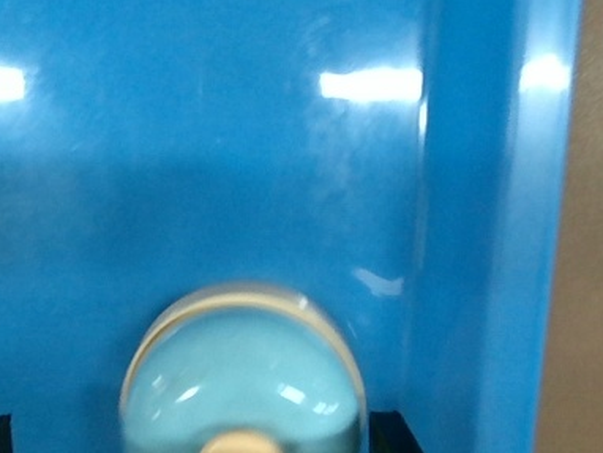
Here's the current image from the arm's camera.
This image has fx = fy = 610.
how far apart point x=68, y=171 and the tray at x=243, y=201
distance from point x=68, y=171 to the tray at x=243, y=201 is roughly 49 mm

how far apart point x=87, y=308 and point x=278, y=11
distance from point x=87, y=308 to point x=278, y=11 is roughly 98 mm

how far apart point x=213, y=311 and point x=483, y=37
distance from point x=213, y=311 to point x=483, y=37 is roughly 93 mm

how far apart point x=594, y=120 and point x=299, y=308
distance from point x=594, y=120 to point x=299, y=308 is roughly 95 mm

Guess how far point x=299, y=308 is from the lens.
From the lens, point x=299, y=308 is about 163 mm away.

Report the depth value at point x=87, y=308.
The estimated depth of point x=87, y=308 from the camera is 169 mm.

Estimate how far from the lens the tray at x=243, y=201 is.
The camera is separated from the tray at x=243, y=201 by 167 mm.

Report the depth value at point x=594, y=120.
Point x=594, y=120 has a depth from the camera of 174 mm.

